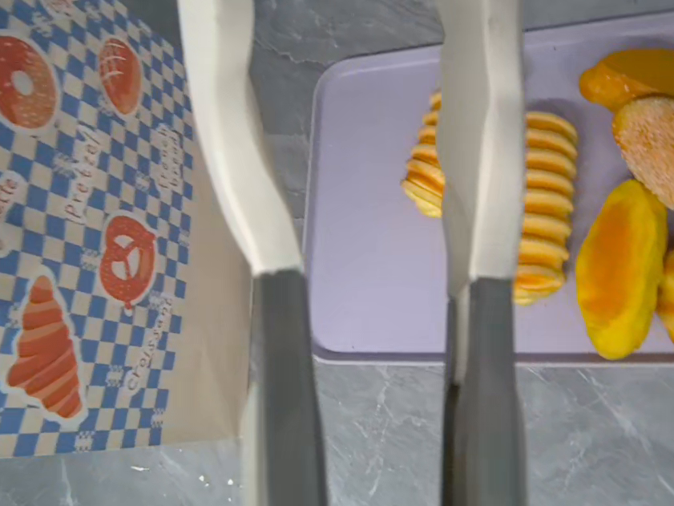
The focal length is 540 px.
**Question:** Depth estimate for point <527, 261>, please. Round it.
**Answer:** Approx. 15 inches

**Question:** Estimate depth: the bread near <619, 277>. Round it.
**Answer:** Approx. 14 inches

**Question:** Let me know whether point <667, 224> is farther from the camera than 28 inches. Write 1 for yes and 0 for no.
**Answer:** 0

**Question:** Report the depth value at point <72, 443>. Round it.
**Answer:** Approx. 12 inches

